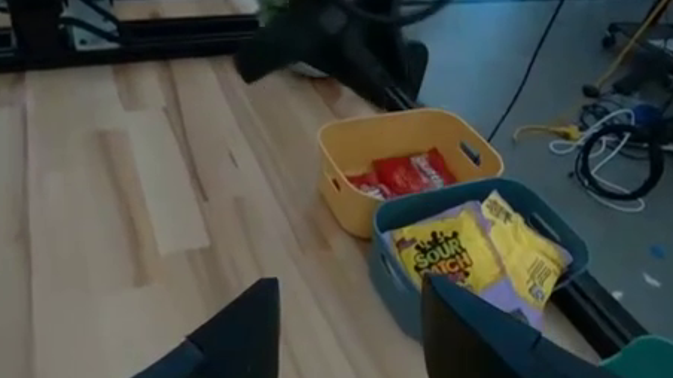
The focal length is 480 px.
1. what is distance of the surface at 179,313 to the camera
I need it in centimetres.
It's about 33.7 cm away.
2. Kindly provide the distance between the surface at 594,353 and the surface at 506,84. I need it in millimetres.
I'd say 2439 mm.
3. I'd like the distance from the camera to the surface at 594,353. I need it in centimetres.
The camera is 37.9 cm from the surface at 594,353.
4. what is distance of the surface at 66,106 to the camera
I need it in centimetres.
About 49.2 cm.
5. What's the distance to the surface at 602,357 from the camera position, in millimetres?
375 mm or so.
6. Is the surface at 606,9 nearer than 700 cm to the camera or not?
yes
